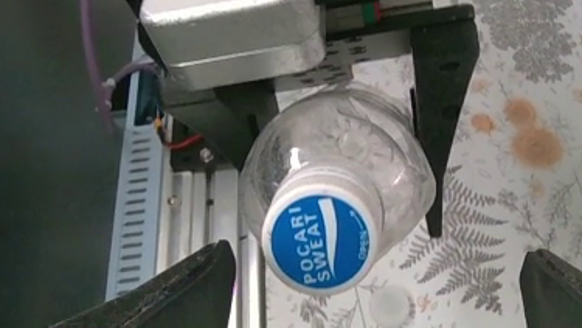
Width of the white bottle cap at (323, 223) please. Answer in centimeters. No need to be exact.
3
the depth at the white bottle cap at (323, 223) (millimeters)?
149
